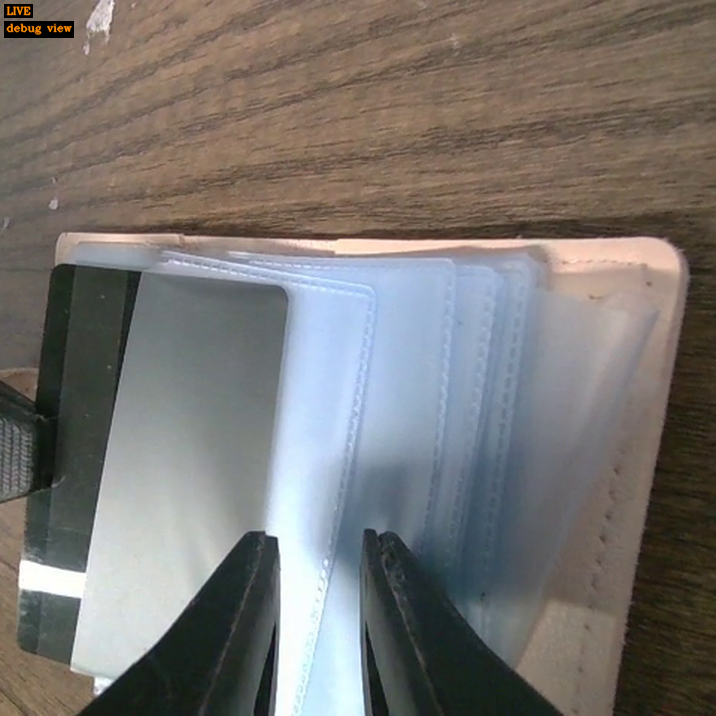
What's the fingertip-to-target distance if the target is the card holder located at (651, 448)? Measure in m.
about 0.052 metres

